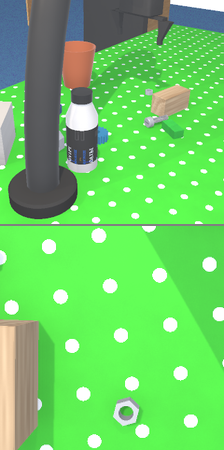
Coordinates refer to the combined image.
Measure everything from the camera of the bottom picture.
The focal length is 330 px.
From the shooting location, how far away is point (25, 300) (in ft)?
0.78

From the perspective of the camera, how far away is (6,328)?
198 mm

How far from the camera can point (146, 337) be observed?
9.07 inches

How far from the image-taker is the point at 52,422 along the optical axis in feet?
0.81

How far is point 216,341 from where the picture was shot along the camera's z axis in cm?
22.5

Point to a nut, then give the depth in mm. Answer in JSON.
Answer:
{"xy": [124, 418], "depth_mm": 234}

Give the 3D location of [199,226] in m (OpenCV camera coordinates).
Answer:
(0.060, -0.077, 0.215)

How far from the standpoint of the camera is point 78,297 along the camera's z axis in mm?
232

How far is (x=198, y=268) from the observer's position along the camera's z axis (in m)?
0.22

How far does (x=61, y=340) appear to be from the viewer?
0.24m
